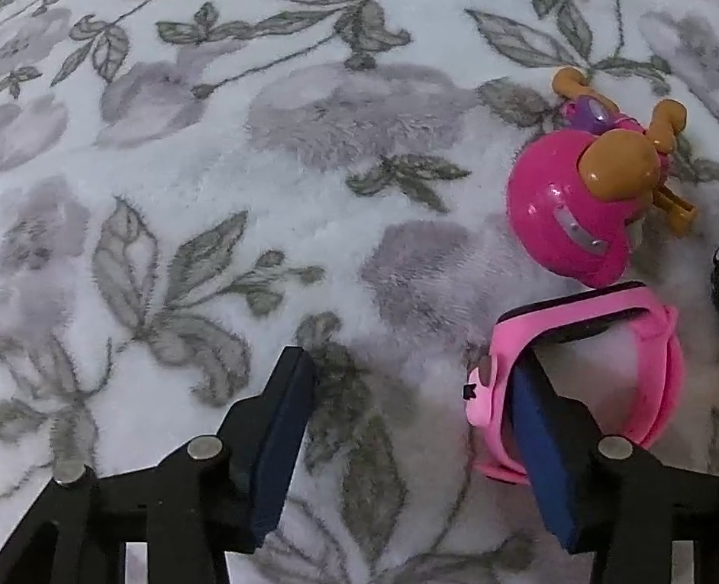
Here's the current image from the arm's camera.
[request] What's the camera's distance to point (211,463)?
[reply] 3.1 inches
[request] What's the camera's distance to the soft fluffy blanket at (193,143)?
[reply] 6.0 inches
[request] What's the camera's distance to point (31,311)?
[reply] 5.4 inches
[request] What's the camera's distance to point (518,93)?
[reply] 5.9 inches
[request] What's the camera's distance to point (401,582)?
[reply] 4.3 inches
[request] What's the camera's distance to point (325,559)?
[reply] 4.4 inches
